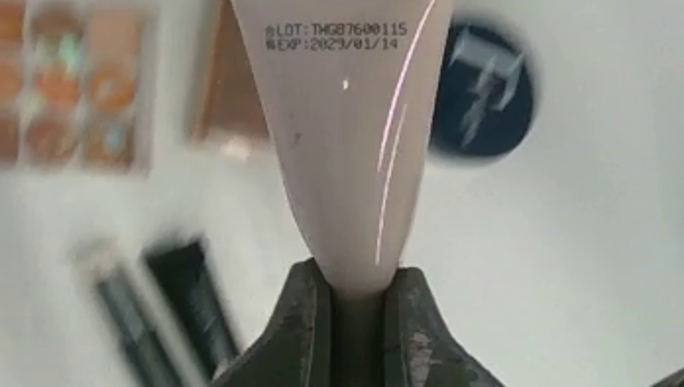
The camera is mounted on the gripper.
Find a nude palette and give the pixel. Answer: column 54, row 77
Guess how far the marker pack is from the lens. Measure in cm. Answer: Not in the image
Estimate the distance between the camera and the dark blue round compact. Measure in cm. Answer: 36.8
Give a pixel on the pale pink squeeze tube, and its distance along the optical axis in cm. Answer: column 341, row 77, 12.4 centimeters
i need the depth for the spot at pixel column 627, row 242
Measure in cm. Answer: 43.2
